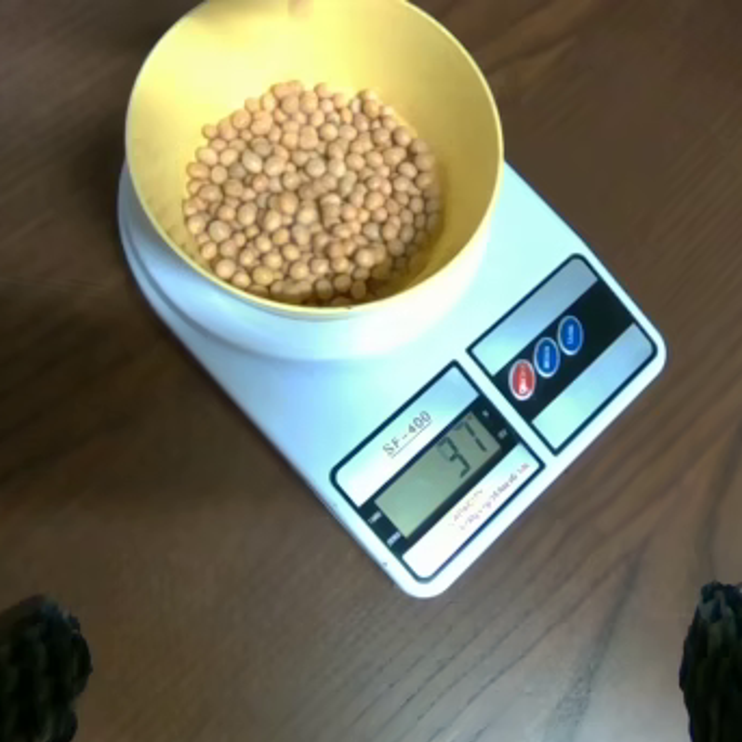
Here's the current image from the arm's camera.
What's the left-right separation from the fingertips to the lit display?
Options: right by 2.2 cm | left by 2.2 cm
right by 2.2 cm
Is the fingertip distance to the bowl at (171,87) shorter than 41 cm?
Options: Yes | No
Yes
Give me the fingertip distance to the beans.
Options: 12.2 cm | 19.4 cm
19.4 cm
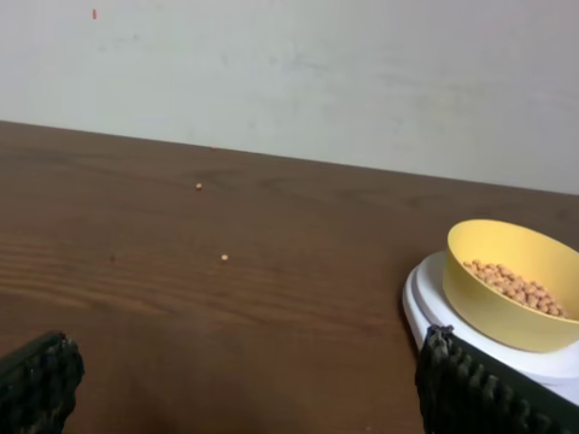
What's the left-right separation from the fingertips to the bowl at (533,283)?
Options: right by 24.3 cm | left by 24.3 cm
right by 24.3 cm
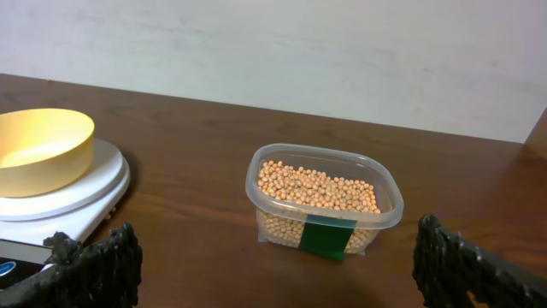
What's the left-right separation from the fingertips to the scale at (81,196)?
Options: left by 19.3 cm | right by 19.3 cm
left by 19.3 cm
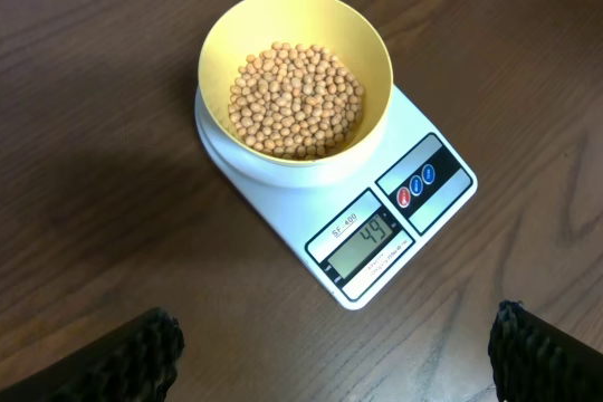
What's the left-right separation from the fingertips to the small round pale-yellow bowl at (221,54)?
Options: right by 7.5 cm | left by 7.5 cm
left by 7.5 cm
